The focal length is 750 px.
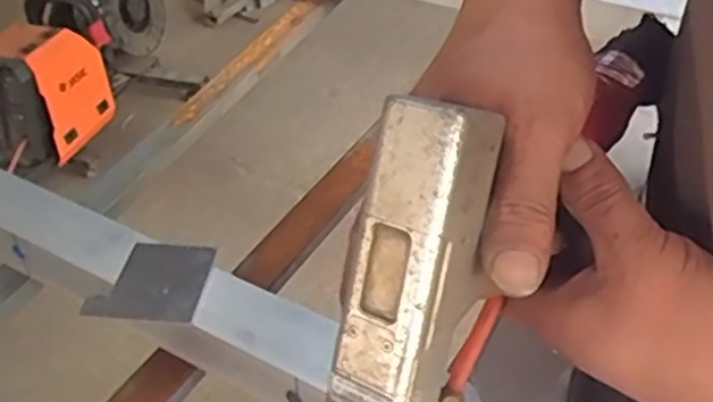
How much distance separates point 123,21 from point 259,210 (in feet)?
2.274

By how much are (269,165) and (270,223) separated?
18.4cm

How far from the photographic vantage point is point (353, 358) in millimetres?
268

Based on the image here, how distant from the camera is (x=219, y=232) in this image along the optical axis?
2035mm

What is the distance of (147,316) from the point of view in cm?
51.1

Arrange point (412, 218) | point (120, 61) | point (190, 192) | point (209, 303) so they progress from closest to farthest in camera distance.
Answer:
1. point (412, 218)
2. point (209, 303)
3. point (190, 192)
4. point (120, 61)

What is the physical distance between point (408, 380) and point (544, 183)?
3.40 inches

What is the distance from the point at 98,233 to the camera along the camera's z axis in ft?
1.887

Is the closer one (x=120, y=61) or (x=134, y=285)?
(x=134, y=285)

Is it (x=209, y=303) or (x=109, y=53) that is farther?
(x=109, y=53)

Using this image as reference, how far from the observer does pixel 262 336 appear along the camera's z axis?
49.5 cm

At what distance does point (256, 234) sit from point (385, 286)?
1.874 meters

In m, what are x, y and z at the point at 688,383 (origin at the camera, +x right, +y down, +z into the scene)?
(0.120, 0.066, 0.271)

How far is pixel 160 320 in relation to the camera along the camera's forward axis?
1.669ft

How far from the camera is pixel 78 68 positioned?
2.001 meters

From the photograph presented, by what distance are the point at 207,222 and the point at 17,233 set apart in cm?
143.9

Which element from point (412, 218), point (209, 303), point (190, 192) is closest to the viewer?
point (412, 218)

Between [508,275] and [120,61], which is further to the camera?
[120,61]

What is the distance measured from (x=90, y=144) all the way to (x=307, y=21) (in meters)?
1.186

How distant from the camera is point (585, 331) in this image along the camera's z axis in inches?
11.73

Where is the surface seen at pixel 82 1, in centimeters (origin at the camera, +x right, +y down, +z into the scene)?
(-74.2, -53.9, 202.2)

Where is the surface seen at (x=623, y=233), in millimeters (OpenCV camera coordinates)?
(105, 13, 294)

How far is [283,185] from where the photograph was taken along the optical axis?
2248mm
